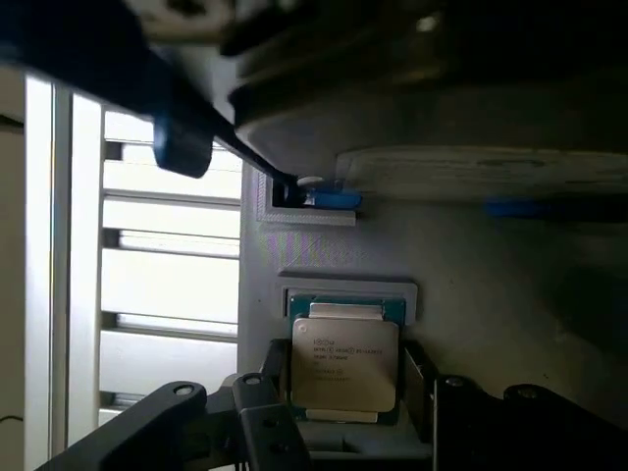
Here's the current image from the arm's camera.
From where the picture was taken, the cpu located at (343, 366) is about 14.0 cm away.
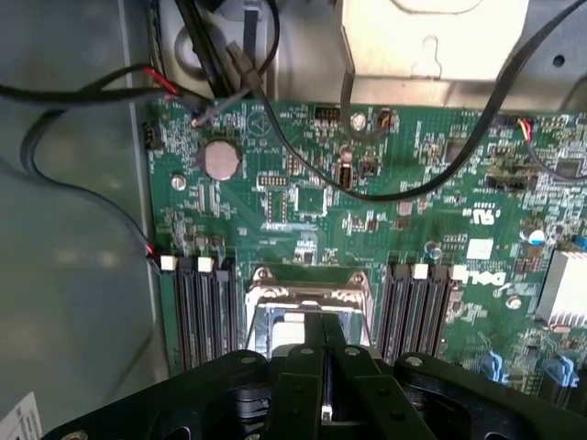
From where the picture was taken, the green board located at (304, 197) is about 19.9 cm away.
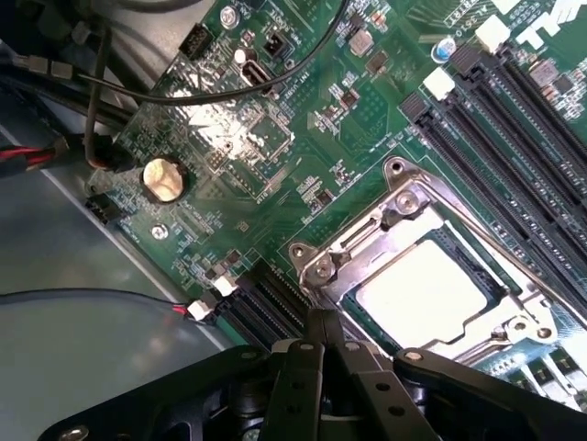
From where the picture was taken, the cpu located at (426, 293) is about 15.2 cm away.
